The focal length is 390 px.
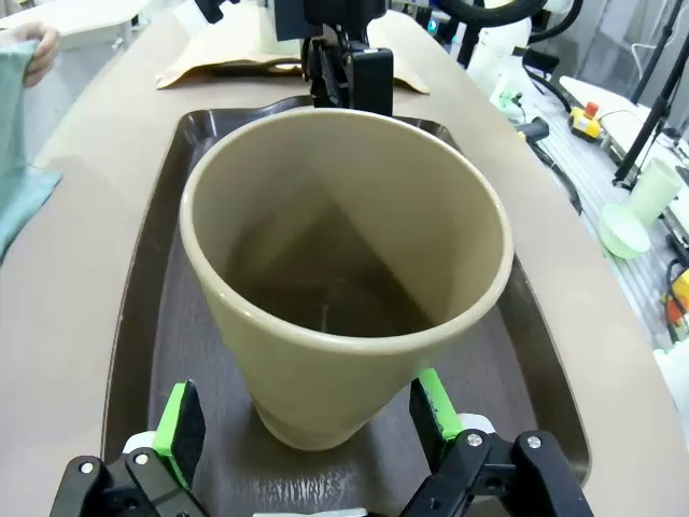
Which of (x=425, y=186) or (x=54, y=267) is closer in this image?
(x=425, y=186)

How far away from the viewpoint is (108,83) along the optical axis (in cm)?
45.3

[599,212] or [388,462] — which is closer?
[388,462]

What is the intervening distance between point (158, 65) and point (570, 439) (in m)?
0.66

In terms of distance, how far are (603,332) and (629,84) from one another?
371.7 centimetres

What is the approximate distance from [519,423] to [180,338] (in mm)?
230

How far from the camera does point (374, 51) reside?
0.694ft

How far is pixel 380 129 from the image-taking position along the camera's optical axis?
0.379 ft

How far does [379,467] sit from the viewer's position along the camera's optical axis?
0.20 meters

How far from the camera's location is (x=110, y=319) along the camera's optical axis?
0.788 ft

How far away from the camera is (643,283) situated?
21.60 inches

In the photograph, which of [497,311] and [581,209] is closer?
[497,311]

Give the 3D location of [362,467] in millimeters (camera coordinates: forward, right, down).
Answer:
(202, 15, 114)

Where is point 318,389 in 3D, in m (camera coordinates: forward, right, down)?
(0.094, -0.004, 0.030)

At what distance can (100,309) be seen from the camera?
243 mm

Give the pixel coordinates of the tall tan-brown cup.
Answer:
[345,312]

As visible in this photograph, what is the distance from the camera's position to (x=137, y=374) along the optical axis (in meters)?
0.21

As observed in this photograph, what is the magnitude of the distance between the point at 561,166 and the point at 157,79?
0.79m
